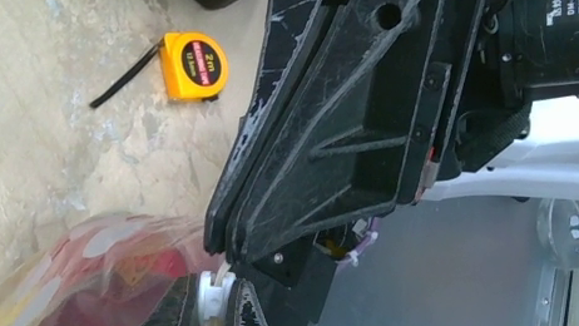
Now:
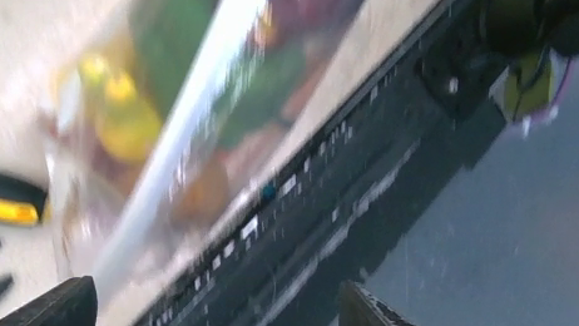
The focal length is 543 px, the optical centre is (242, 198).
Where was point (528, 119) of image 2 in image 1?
[353, 251]
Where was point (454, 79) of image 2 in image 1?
[277, 254]
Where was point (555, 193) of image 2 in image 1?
[396, 302]
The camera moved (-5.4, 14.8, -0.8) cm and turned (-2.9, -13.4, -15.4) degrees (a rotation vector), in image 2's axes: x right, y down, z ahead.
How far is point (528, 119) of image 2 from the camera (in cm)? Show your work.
In image 1: (353, 251)
Lens distortion: small
Without the rotation = (353, 251) rotated by (2.9, 13.4, 15.4) degrees = (476, 274)
Shift in y = 274 − 119 = 155 px
Pixels from centre = 274 − 198 = 76 px
Depth = (focal length × move down − pixels from centre × move ahead) ÷ shift = (543 × 14.8 − 76 × (-0.8)) ÷ 155 = (8036.4 − (-60.8)) ÷ 155 = 8097.2 ÷ 155 = 52.2 cm
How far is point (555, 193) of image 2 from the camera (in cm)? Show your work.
In image 1: (396, 302)
Lens distortion: small
Without the rotation = (396, 302) rotated by (2.9, 13.4, 15.4) degrees = (508, 340)
Shift in y = 340 − 193 = 147 px
Pixels from centre = 340 − 198 = 142 px
Depth = (focal length × move down − pixels from centre × move ahead) ÷ shift = (543 × 14.8 − 142 × (-0.8)) ÷ 147 = (8036.4 − (-113.6)) ÷ 147 = 8150 ÷ 147 = 55.4 cm
